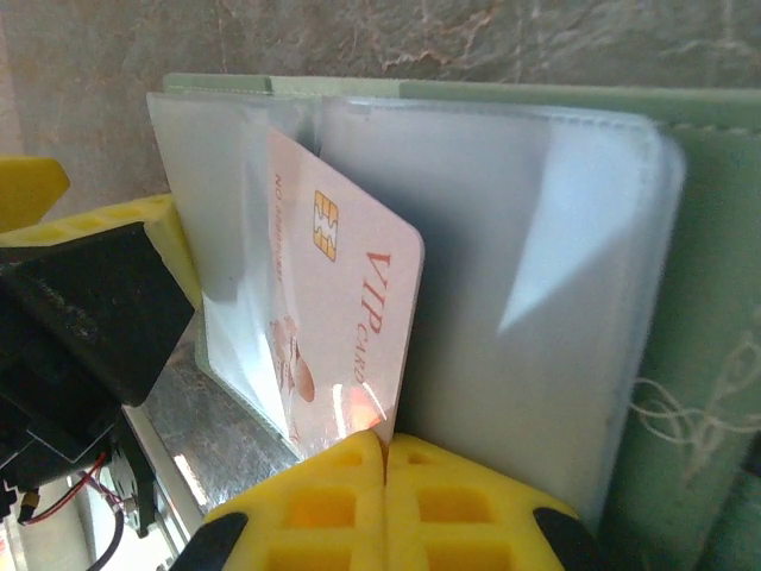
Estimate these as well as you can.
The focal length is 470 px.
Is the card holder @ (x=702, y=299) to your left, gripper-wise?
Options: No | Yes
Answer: No
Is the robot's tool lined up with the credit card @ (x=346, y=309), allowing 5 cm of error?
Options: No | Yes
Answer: Yes
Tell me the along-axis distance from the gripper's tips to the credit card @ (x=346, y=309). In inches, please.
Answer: 0.3 in.
